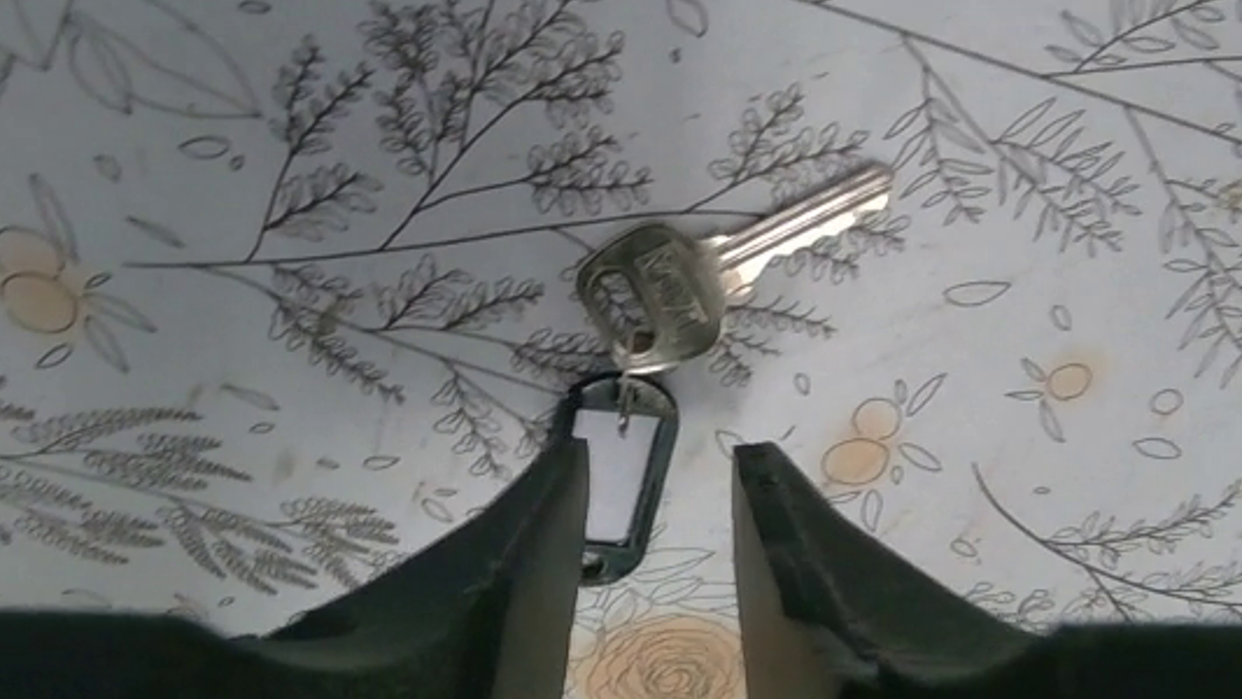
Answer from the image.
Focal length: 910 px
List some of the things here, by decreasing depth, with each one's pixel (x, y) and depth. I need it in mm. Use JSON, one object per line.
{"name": "black key tag", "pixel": [627, 425], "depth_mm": 157}
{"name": "silver metal key", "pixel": [660, 297], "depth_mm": 147}

